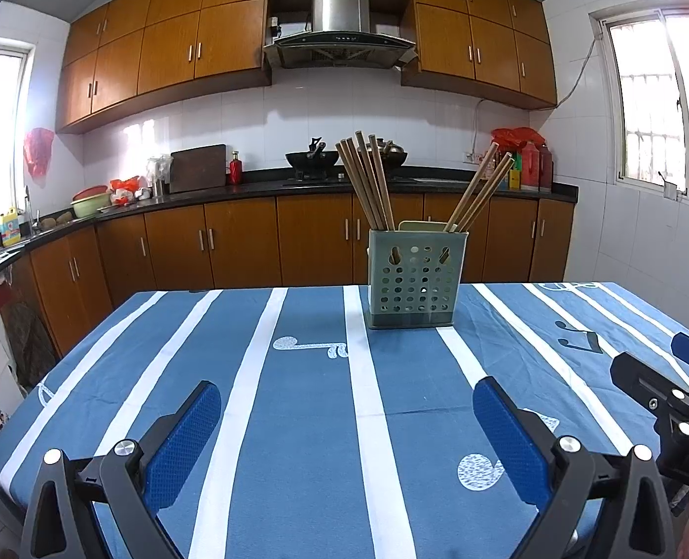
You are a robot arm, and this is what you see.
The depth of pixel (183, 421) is 8 centimeters.
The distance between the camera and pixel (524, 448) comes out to 6 centimeters.
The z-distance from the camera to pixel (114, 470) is 5 centimeters.
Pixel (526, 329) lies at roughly 41 centimeters from the camera.
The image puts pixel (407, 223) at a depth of 43 centimeters.
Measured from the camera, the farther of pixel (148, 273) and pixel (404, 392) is pixel (148, 273).
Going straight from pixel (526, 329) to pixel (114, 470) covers 50 centimeters.
